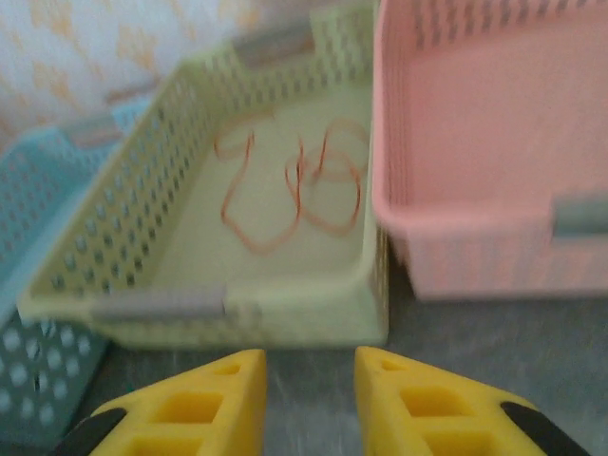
The distance separating the yellow-green basket located at (146, 266) from the fingertips is 243 mm.
Measured left/right from the fingertips, the pink basket located at (490, 190) sits 120 mm to the right.
For alignment with the blue basket located at (49, 358), the direction of travel is left.
The approach depth from the fingertips to the blue basket located at (49, 358) is about 106 mm.
